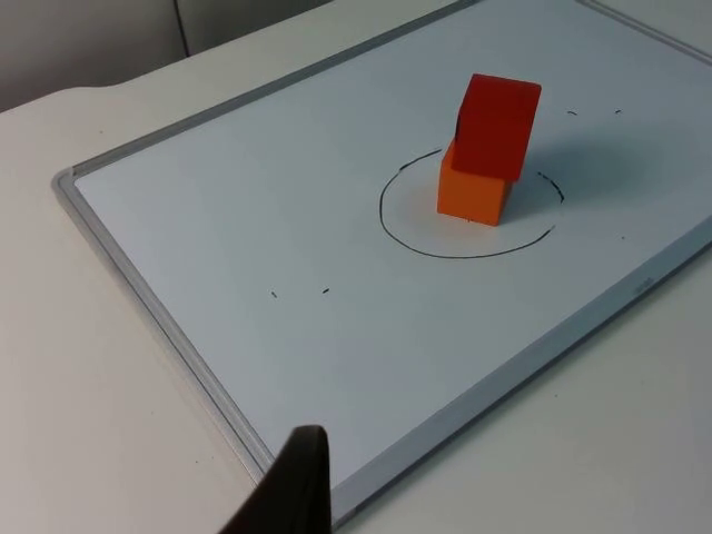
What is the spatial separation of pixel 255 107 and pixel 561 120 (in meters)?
0.284

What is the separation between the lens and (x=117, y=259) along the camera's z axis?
0.526 meters

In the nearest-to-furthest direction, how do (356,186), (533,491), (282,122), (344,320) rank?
(533,491)
(344,320)
(356,186)
(282,122)

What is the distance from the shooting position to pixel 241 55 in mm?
727

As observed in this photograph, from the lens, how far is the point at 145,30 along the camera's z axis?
75.2 cm

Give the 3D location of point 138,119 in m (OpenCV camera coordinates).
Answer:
(-0.211, -0.152, 0.655)

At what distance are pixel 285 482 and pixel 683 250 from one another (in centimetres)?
49.5

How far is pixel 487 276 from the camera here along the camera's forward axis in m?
0.500

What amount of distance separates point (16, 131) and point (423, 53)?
404 mm

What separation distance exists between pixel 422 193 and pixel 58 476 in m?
0.333

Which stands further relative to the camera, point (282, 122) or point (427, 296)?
point (282, 122)

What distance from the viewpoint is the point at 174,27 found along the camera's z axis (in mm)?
770

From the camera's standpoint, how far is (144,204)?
56.6cm

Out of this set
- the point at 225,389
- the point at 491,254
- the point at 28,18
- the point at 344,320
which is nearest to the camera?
the point at 225,389

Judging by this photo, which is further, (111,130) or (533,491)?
(111,130)

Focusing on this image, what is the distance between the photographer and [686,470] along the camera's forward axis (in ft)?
1.335

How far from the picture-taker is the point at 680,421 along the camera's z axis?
1.404 ft

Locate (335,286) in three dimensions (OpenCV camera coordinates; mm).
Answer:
(-18, 5, 497)

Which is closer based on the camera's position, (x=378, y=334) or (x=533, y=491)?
(x=533, y=491)

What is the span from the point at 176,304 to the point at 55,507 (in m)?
0.154

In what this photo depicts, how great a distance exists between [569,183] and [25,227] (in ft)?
1.463

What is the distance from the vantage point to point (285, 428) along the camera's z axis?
0.425m

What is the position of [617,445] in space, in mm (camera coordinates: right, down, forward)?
(157, 101, 418)
